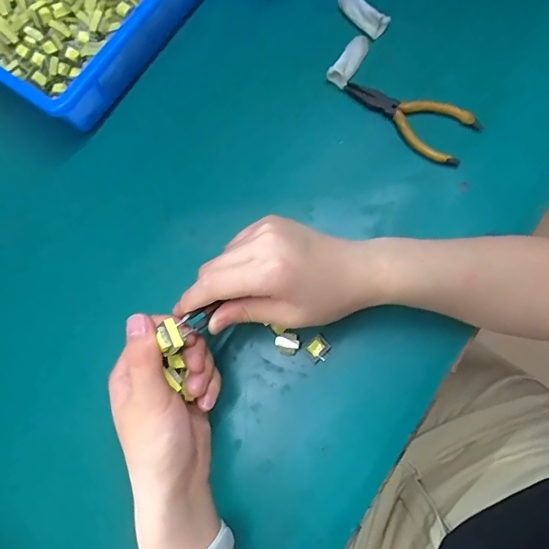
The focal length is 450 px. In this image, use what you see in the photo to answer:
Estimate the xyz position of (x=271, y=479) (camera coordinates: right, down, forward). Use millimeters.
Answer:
(-3, 161, 354)

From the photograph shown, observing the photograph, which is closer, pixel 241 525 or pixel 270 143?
pixel 241 525

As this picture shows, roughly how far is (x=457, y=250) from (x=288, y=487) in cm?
22.2

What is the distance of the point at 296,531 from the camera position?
347 mm

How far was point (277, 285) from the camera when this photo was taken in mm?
275

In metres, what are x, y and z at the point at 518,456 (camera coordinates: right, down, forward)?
(0.232, 0.173, 0.429)

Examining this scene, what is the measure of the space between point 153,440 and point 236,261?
0.404ft

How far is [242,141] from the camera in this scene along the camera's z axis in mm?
455

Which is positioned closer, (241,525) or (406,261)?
(406,261)

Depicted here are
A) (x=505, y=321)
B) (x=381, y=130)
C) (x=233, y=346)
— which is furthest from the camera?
(x=381, y=130)

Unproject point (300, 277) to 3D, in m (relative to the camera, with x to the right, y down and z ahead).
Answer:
(0.016, 0.002, 0.275)

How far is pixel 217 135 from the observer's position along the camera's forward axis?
46.4 centimetres

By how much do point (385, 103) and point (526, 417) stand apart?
0.346 m

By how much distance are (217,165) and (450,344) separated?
277 mm

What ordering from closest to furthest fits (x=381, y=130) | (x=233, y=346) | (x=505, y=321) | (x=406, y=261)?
1. (x=406, y=261)
2. (x=505, y=321)
3. (x=233, y=346)
4. (x=381, y=130)

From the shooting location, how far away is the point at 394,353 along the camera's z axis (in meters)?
0.375

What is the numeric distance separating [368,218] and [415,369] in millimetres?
141

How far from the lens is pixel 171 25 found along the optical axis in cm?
45.6

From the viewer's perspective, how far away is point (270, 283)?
274 mm

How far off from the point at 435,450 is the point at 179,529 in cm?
30.2

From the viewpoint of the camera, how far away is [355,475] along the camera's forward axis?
362mm

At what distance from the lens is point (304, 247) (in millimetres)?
293

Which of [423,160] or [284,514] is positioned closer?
[284,514]
